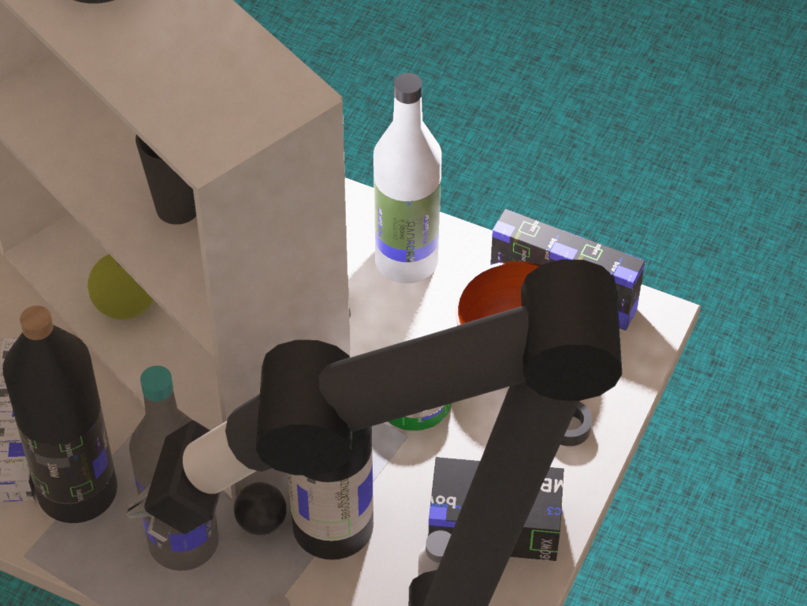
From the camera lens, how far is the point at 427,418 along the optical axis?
217.2cm

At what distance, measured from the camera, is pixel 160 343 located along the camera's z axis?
2.253 metres

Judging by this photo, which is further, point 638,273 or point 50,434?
point 638,273

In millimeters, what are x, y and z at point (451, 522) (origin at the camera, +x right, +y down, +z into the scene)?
(51, 230, 2051)

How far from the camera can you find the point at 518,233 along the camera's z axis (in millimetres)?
2247

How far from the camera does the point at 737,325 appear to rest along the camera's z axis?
131.52 inches

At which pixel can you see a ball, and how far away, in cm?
(260,508), 206.8 cm

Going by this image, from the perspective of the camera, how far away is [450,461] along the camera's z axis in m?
2.093

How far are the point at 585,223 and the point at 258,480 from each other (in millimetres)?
1477

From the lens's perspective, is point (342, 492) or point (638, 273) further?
point (638, 273)

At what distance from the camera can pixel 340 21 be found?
12.400 feet

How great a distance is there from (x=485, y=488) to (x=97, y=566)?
59.3cm

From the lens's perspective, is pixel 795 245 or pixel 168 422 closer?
pixel 168 422

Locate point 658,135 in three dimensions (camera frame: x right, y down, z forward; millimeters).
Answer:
(469, -308, 3604)

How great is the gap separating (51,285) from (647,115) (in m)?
1.620

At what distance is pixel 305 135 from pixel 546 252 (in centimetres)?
54.2

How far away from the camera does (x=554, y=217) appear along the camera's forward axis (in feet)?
11.432

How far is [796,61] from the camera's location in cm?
371.8
